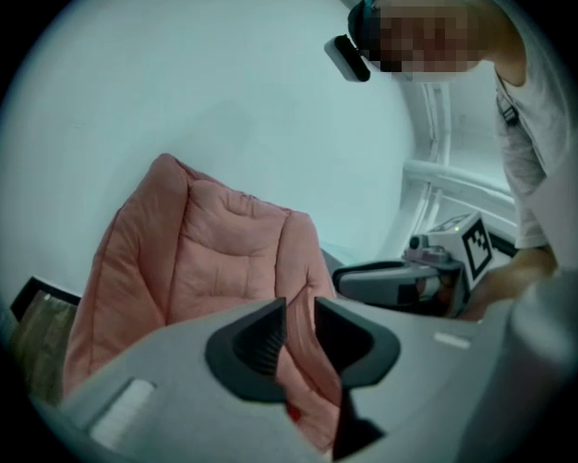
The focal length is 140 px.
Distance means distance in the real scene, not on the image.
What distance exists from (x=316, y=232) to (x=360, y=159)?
2.568ft

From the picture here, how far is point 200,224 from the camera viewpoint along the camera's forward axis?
1.238 feet

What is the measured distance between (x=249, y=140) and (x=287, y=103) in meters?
0.279

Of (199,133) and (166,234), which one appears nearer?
(166,234)

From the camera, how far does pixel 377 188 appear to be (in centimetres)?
121.2

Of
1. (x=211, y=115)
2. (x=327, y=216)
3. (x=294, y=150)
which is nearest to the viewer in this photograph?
(x=211, y=115)

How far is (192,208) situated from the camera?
37.0cm

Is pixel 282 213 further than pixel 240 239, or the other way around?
pixel 282 213

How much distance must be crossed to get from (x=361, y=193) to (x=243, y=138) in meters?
1.002

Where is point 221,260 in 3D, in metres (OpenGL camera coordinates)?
(-0.223, -0.094, -0.432)

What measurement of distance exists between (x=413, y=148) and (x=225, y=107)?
2521 mm

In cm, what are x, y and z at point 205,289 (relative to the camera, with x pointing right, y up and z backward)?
(-25.0, -17.4, -36.7)

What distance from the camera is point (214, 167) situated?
490 mm

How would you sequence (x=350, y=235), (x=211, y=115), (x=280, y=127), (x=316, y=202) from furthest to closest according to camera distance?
(x=350, y=235), (x=316, y=202), (x=280, y=127), (x=211, y=115)

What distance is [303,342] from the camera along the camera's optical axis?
35.5 centimetres

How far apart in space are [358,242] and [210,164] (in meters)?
1.425

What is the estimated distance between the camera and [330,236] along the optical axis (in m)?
1.058

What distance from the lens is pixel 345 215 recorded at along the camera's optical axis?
1074 millimetres

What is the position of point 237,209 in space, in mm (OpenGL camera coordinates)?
(-171, 74, -450)

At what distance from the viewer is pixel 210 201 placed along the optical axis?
1.288ft

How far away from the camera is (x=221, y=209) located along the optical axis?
0.412 metres

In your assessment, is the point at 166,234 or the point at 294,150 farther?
the point at 294,150

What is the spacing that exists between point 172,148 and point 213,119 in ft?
0.620
